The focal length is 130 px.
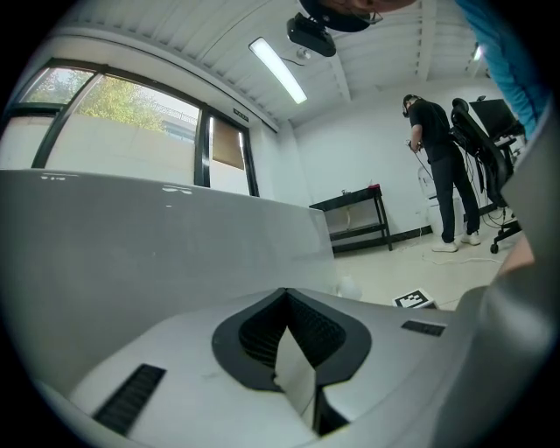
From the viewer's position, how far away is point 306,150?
8.159 ft

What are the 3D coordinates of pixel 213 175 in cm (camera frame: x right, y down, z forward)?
(-89.7, -60.6, 152.6)

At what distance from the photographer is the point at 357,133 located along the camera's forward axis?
76.13 inches

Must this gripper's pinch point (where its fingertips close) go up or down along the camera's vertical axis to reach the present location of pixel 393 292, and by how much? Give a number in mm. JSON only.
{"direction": "down", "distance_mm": 377}

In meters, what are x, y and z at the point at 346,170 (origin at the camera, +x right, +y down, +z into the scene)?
(1.128, -0.922, 2.097)

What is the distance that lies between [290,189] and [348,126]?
168.3 cm

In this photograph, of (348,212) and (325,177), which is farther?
(325,177)

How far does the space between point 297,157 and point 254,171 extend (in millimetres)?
919

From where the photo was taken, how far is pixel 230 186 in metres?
1.746

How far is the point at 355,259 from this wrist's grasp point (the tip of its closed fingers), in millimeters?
1784

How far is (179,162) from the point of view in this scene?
1.189m

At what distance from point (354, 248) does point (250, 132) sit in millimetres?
2910

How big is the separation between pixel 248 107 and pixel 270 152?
0.920 m

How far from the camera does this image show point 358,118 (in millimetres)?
1886

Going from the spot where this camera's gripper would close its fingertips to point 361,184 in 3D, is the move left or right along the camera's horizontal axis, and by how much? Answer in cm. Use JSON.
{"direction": "right", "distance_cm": 132.1}

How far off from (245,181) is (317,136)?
1719 mm

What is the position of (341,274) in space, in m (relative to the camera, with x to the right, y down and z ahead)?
(0.588, 0.519, 1.202)

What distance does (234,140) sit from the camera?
1949 millimetres

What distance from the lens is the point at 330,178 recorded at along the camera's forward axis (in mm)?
2263

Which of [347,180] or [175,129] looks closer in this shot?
[175,129]

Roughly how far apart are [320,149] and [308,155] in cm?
27.3

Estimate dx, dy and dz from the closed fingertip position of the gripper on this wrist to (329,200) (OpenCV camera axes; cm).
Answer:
(66.1, -36.5, 170.7)

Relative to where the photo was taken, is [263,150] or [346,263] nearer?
[346,263]

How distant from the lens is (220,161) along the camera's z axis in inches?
64.80

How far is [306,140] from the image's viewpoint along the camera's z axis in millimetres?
2476
